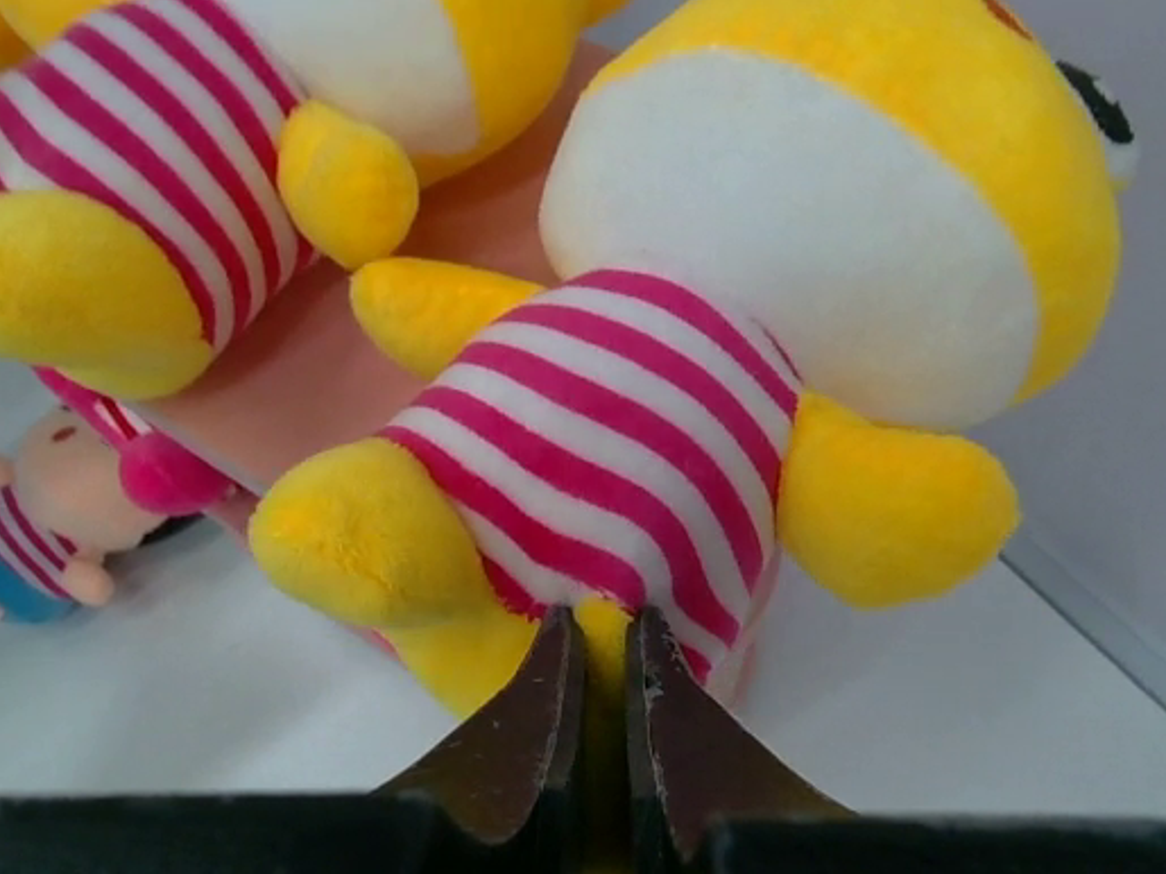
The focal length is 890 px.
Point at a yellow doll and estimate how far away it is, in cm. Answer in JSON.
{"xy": [832, 236], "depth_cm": 15.0}
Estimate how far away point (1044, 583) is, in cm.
57.3
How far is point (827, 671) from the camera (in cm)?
55.5
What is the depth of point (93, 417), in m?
0.352
